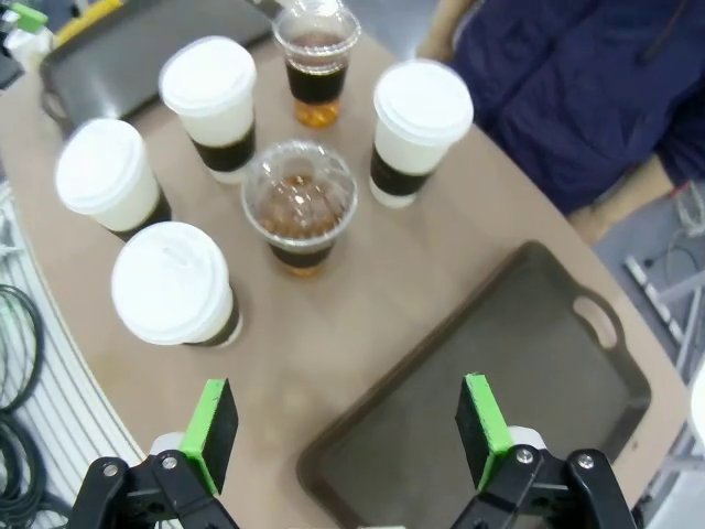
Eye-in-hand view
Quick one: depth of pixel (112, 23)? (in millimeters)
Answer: 516 mm.
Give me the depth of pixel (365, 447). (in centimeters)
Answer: 39.1 cm.
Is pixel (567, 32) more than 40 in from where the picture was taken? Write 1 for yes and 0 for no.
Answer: 0
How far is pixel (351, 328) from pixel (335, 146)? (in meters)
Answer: 0.232 m.
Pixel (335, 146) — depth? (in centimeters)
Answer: 49.1 cm.
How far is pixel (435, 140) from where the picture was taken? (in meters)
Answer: 0.322 m.
